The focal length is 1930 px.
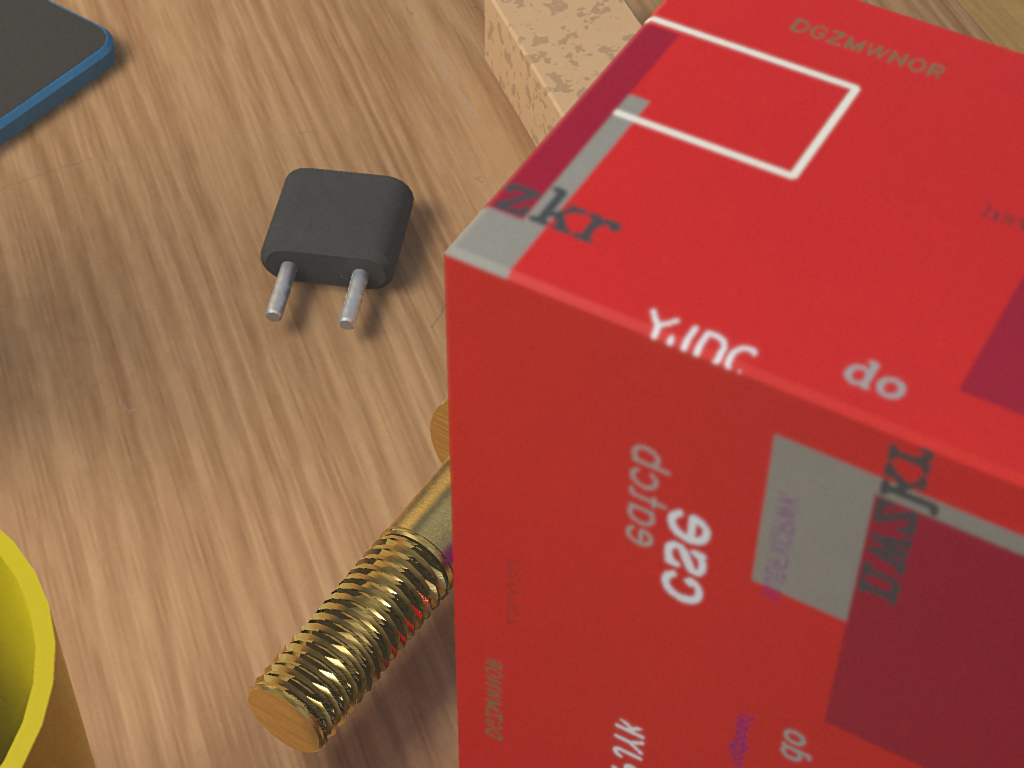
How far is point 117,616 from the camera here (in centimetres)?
43.7

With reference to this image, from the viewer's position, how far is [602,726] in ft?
0.832

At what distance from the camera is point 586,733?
25.7 centimetres

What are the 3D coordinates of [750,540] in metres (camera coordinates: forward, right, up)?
(0.212, 0.026, -0.017)

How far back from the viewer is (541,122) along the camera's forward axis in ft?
1.761

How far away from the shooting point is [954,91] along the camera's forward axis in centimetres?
22.4

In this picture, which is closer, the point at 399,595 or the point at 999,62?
the point at 999,62

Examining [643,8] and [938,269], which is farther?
[643,8]

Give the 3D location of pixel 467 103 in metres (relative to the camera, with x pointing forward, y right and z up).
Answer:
(0.562, -0.013, 0.082)

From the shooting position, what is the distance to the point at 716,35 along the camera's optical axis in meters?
0.231

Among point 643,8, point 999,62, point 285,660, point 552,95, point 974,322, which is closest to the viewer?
point 974,322

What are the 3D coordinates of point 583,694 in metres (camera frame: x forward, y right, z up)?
(0.251, 0.009, -0.040)

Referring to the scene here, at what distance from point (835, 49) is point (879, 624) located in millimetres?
69

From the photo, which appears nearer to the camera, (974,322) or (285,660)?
(974,322)

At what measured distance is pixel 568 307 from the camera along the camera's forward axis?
7.94 inches

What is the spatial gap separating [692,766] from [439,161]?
319 millimetres

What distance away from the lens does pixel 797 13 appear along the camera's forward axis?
9.22 inches

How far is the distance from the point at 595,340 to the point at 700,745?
67mm

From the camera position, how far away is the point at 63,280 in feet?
1.677

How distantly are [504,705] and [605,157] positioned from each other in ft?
0.277

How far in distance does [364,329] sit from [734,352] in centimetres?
31.0

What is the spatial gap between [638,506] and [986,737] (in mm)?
46

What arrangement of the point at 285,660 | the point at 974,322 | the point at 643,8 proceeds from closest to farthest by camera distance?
1. the point at 974,322
2. the point at 285,660
3. the point at 643,8
